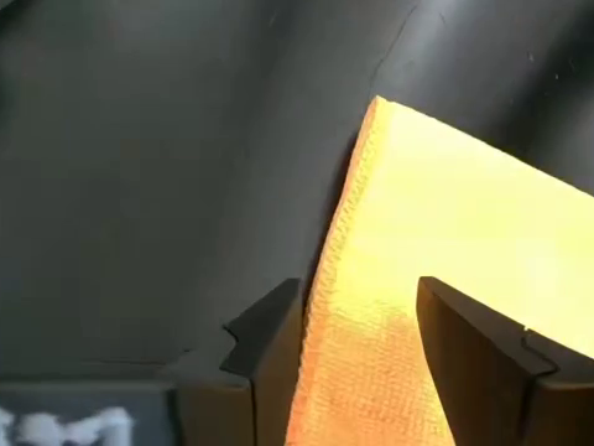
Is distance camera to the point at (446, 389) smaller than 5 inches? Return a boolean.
true
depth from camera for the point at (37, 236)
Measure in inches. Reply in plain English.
The point at (37, 236) lies at roughly 4.1 inches from the camera.
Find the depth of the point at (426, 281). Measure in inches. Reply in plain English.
From where the picture was taken, the point at (426, 281) is about 3.9 inches away.
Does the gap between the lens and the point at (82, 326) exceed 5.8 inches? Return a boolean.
false
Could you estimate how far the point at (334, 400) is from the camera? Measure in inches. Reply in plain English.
The range from the camera to the point at (334, 400) is 4.2 inches.
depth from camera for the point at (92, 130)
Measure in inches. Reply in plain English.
The point at (92, 130) is at a depth of 4.8 inches.
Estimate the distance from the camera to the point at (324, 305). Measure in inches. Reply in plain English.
Measured from the camera, the point at (324, 305) is 4.6 inches away.
